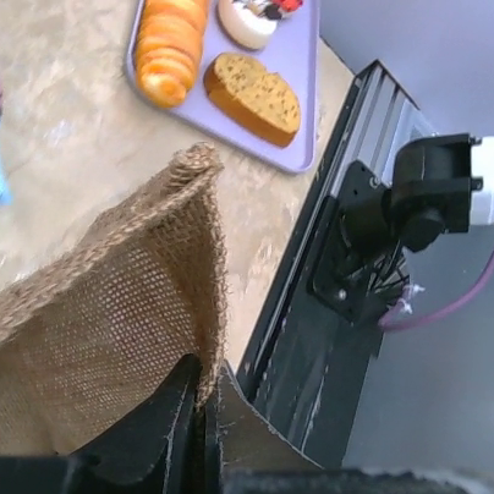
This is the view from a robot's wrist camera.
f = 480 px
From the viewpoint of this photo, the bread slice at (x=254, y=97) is 47 cm away.
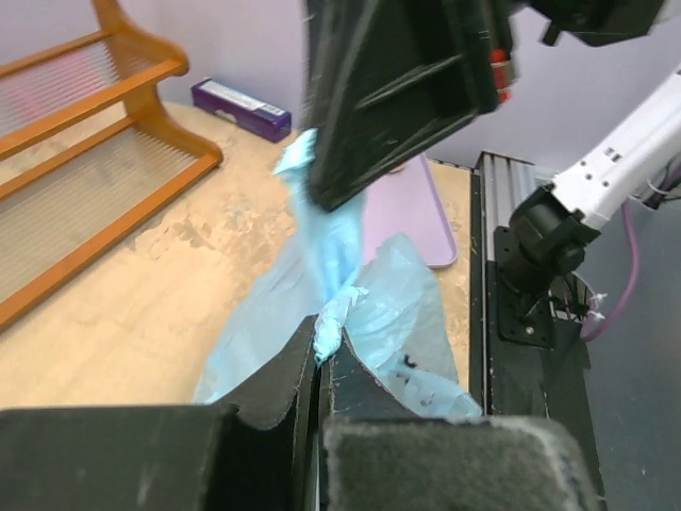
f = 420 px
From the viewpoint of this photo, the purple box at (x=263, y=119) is 70 cm away.
